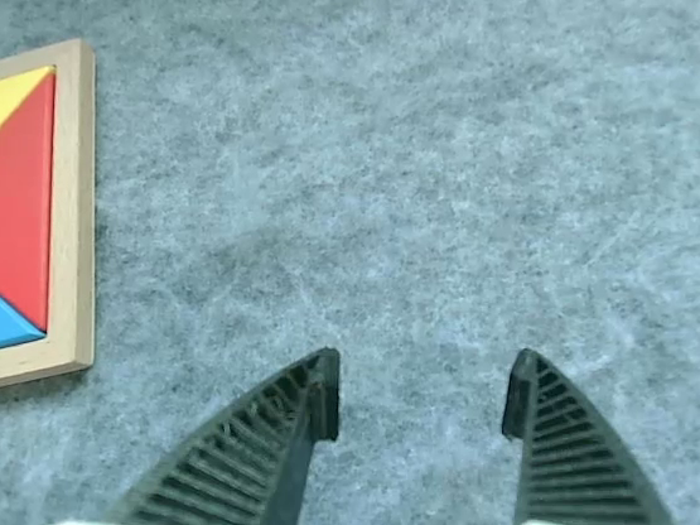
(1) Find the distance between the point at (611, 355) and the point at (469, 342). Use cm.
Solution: Around 3.5 cm, point to point.
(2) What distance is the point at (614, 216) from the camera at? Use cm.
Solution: It's about 15.3 cm away.
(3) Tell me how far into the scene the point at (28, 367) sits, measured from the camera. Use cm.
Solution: Estimated at 16.8 cm.
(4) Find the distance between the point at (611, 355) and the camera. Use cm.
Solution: 14.2 cm.
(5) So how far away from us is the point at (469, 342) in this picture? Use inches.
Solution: About 5.9 in.
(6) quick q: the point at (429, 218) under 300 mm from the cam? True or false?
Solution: True
